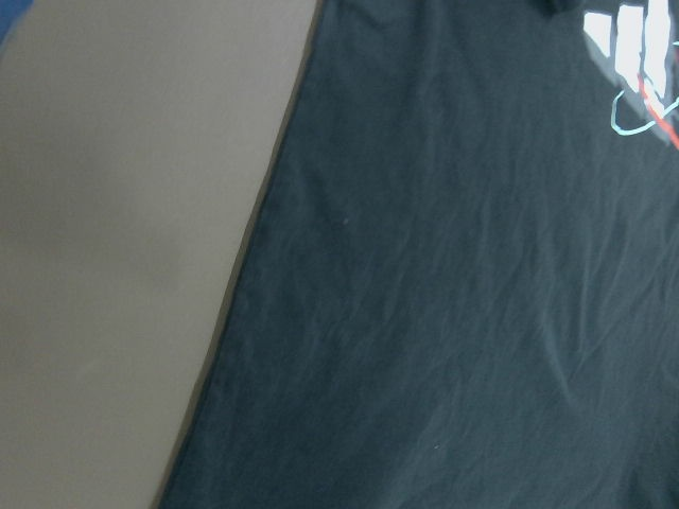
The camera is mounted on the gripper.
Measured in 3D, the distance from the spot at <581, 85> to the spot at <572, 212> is 0.09 metres.
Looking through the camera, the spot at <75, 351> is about 0.20 metres away.
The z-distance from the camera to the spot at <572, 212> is 0.37 metres.
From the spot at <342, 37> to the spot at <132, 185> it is 0.13 metres.
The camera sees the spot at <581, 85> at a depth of 0.37 metres.
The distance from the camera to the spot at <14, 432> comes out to 0.19 metres.
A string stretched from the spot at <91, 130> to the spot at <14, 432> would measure 0.12 metres.
